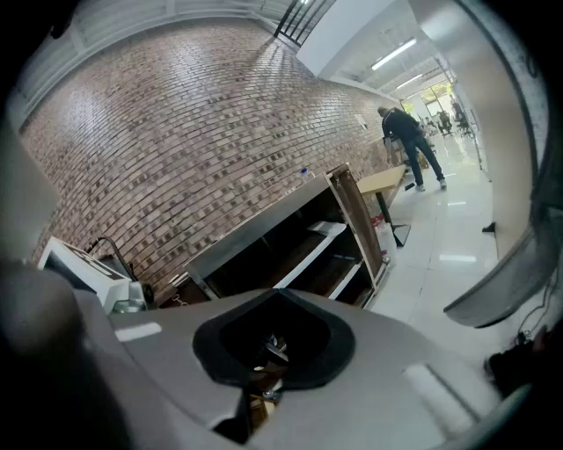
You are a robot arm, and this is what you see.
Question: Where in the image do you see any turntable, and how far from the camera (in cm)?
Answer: not visible

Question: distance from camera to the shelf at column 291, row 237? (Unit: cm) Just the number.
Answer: 100.4

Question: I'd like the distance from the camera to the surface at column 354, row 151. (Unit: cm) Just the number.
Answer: 162.5

